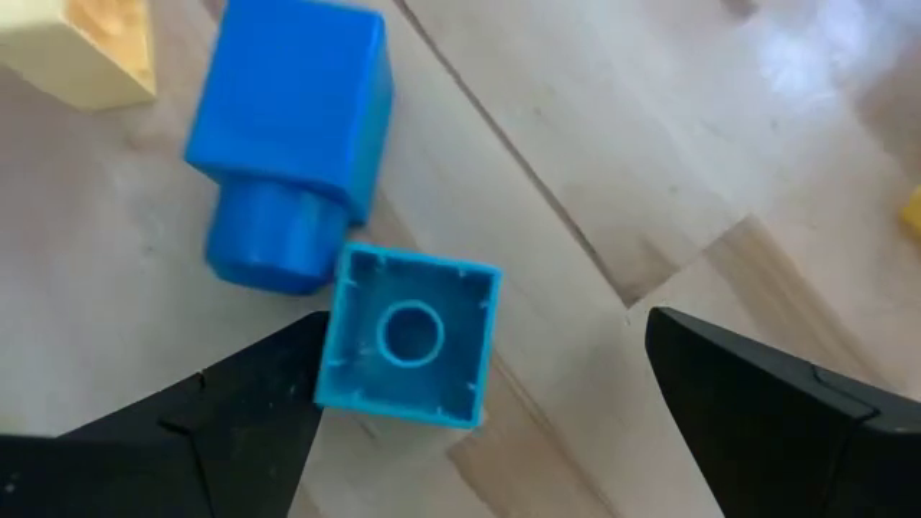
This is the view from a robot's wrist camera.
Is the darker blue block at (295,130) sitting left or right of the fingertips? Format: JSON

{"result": "left"}

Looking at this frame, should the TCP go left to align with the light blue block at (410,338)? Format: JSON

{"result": true}

